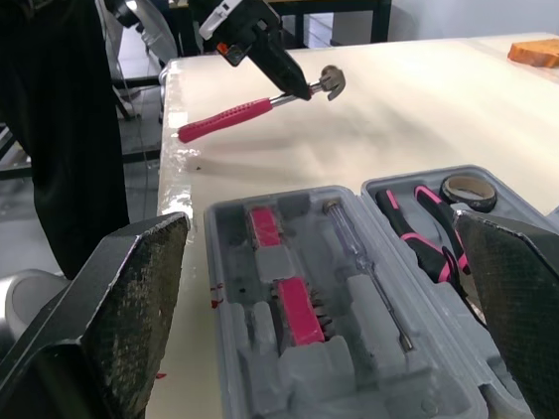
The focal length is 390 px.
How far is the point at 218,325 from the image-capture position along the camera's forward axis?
221 millimetres

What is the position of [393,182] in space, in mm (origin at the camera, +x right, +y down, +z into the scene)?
(93, -23, 313)

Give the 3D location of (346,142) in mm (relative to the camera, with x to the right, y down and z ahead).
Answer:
(72, -72, 412)

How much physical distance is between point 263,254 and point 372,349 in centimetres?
9.2

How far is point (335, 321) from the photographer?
0.22m

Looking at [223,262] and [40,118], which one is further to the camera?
[40,118]

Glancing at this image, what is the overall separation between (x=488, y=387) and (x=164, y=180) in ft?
1.01

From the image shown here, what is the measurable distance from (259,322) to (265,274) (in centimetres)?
3.4

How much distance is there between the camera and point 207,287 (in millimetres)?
261

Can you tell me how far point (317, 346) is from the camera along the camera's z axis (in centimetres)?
20.8

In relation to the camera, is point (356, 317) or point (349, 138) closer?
point (356, 317)

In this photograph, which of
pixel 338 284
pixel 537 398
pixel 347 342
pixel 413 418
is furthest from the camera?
pixel 338 284

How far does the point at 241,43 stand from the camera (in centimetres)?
34.9

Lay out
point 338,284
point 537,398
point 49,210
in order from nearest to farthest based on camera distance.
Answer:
1. point 537,398
2. point 338,284
3. point 49,210

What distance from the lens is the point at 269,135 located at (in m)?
0.43

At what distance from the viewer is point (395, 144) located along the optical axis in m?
0.41

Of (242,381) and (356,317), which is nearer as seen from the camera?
(242,381)

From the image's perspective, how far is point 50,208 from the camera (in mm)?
884

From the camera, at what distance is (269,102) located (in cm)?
39.8

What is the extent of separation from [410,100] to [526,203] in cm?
25.0

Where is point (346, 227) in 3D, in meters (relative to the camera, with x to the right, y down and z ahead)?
(0.049, 0.013, 0.286)

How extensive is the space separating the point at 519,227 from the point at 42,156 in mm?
945

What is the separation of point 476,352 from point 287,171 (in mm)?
226
